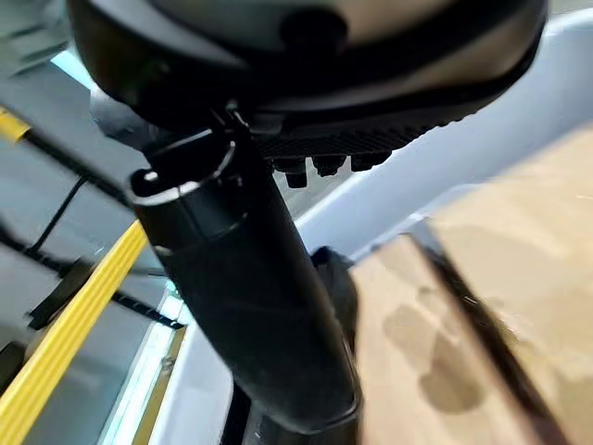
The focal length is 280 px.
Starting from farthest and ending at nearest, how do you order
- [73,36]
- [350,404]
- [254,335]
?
1. [350,404]
2. [254,335]
3. [73,36]

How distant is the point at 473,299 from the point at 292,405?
0.193 metres

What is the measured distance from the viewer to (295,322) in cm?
7.1

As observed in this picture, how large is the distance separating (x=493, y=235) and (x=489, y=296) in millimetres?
59

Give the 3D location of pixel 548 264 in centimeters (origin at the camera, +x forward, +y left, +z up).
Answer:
(20.0, -18.2, -2.4)

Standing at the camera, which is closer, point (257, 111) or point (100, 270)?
point (257, 111)

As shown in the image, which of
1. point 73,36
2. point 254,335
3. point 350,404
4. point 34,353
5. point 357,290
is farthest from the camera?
point 34,353

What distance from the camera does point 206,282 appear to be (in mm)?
61

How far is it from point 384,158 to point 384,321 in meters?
0.194

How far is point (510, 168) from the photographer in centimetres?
27.2

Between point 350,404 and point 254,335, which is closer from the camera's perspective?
point 254,335

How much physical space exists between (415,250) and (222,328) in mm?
256

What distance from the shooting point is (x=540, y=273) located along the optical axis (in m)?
0.199

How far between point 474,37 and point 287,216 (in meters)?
0.048

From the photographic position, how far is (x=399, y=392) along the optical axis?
21.1cm

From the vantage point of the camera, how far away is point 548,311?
0.181m

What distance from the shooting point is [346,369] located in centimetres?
9.1

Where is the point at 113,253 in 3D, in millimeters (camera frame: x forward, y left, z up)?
(634, 414, -49)

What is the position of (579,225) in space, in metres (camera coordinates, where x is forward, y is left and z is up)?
(0.205, -0.211, 0.005)

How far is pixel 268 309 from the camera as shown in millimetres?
67

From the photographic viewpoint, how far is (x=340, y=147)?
2.72 inches

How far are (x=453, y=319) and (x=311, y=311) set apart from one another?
0.191 metres
